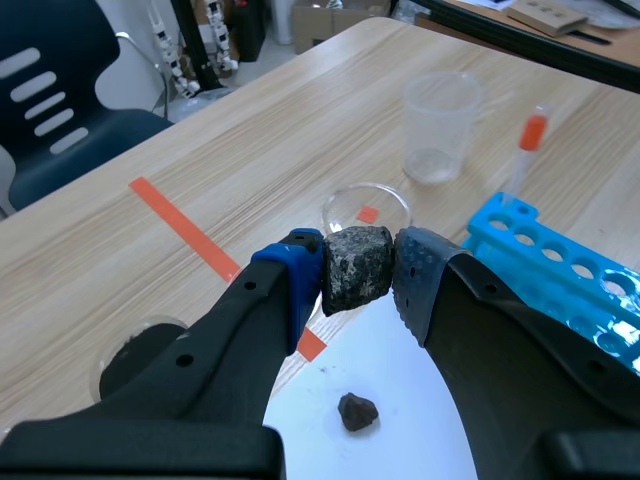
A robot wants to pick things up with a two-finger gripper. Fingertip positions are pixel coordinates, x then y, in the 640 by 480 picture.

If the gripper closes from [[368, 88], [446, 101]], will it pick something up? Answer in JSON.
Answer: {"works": false, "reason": "finger_hits_object"}

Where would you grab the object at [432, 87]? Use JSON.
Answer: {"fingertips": [[394, 110], [482, 120]]}

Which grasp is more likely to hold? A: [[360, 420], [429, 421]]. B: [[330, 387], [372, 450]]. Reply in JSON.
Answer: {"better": "B", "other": "finger_hits_object"}

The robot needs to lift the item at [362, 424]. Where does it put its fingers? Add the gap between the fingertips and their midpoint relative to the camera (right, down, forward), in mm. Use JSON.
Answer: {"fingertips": [[324, 411], [392, 414]], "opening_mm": 50, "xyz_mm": [26, 123, 291]}

